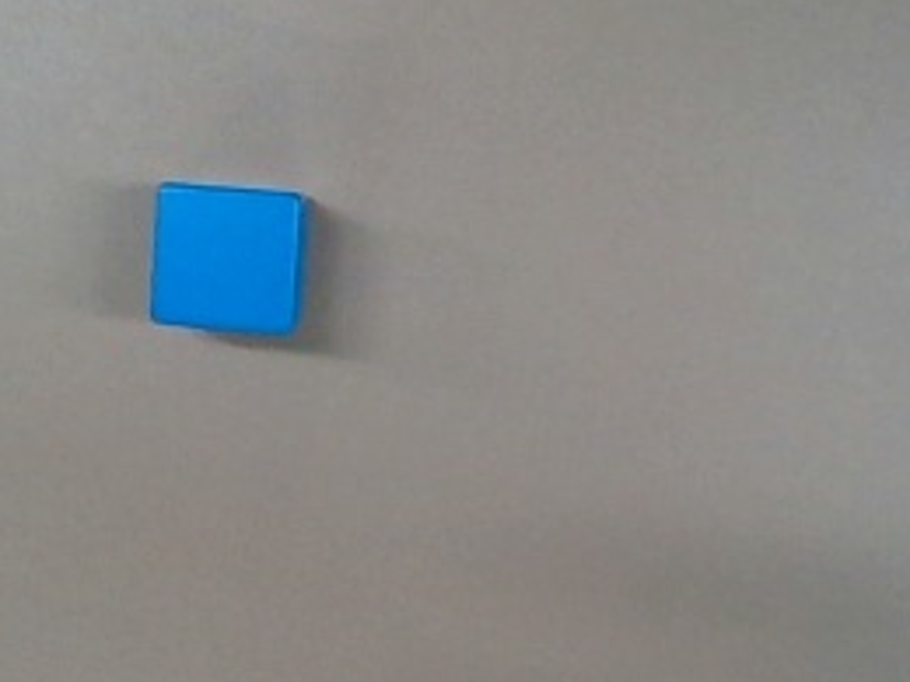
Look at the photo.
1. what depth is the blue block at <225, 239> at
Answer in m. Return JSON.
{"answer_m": 0.464}
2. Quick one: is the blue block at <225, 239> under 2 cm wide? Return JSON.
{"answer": false}
